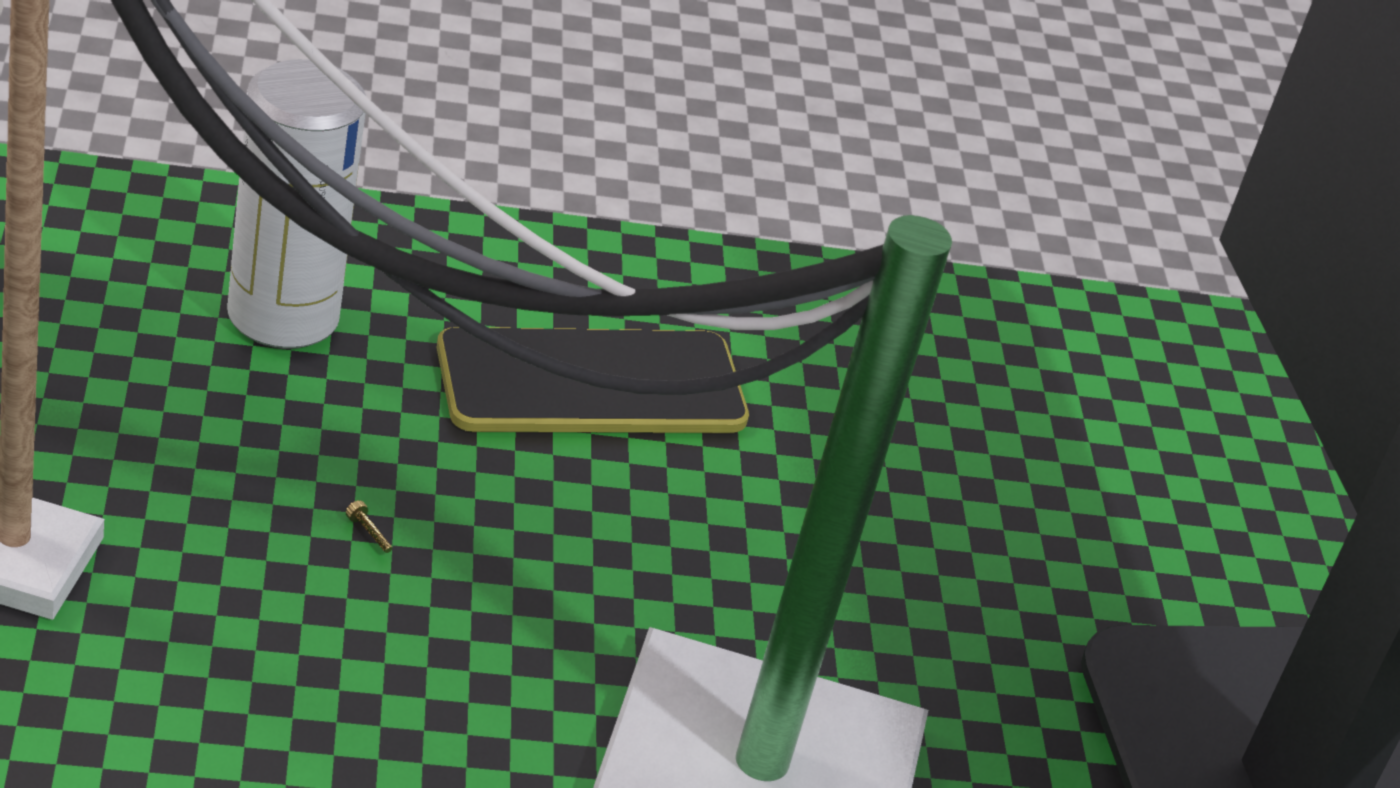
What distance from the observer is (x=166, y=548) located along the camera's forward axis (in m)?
1.135

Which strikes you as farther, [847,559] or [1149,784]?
[1149,784]

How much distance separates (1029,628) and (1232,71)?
6.641ft

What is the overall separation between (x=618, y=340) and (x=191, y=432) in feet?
0.711

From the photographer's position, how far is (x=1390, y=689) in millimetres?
1041

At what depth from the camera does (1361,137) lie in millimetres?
1113

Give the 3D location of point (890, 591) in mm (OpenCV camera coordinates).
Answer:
(87, 90, 1199)

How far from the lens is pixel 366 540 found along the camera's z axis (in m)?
1.161

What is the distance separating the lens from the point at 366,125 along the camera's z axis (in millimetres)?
2696

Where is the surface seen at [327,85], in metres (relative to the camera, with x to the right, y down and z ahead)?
(-0.167, -0.138, 1.185)

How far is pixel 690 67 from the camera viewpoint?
9.490ft

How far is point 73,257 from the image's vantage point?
50.05 inches

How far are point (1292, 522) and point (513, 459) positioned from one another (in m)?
0.384

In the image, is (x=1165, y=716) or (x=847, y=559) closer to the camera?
(x=847, y=559)

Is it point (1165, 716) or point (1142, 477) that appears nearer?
point (1165, 716)

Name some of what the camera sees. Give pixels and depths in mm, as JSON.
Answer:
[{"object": "bolt", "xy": [360, 516], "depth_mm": 1163}, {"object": "phone", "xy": [573, 406], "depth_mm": 1244}]

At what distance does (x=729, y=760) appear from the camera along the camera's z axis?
1.082 meters

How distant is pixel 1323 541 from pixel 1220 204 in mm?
1643
